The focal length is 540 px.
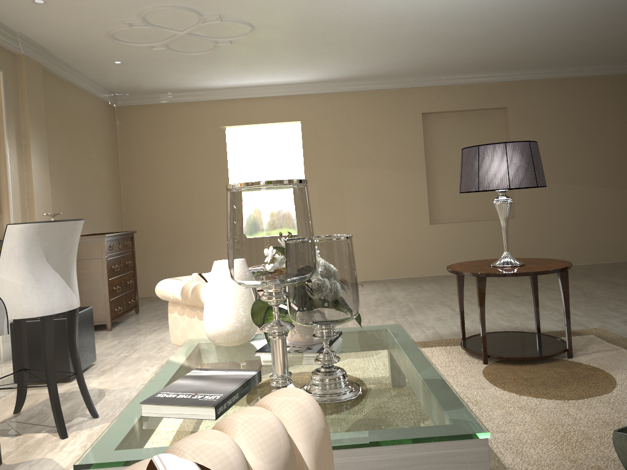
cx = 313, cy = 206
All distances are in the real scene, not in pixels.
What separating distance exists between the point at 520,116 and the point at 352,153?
2050mm

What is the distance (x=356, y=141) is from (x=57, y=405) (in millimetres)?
4681

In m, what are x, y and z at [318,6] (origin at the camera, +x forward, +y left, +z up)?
(3.95, -0.03, 1.45)

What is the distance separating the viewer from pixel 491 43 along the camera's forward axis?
5233 mm

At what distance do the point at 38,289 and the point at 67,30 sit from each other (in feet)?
8.33

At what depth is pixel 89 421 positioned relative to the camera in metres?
2.50

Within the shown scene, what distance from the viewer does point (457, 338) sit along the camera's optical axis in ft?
11.3

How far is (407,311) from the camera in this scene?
4491 mm

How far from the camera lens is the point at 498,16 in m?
4.44

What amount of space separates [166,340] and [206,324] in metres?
1.79

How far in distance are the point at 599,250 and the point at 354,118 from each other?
333 centimetres

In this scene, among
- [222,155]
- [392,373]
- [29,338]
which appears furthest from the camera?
[222,155]

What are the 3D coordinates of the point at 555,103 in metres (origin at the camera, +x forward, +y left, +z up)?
(6.47, -2.88, 1.23)

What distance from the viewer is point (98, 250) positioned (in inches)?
179

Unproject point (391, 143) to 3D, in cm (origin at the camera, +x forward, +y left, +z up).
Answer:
(644, -93, 74)

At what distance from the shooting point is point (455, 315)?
4.20 metres

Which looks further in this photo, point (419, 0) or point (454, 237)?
point (454, 237)

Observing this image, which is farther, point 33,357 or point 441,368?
point 33,357

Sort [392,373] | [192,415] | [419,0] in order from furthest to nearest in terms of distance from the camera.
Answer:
1. [392,373]
2. [419,0]
3. [192,415]

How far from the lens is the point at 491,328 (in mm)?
3714

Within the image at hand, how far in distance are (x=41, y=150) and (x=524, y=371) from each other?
3859mm

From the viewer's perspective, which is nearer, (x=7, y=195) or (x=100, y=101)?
(x=7, y=195)

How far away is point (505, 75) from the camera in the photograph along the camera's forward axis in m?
6.43
